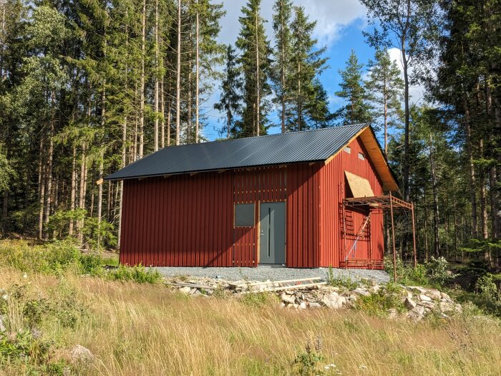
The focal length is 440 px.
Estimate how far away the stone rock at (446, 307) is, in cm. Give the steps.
Opposite edges: (439, 306), (454, 306)
Actual span ≈ 35.8 cm
Apparent span = 454 − 439 = 15 px
Depth = focal length × actual span ÷ apparent span = 440 × 35.8 ÷ 15 = 1050.1 cm
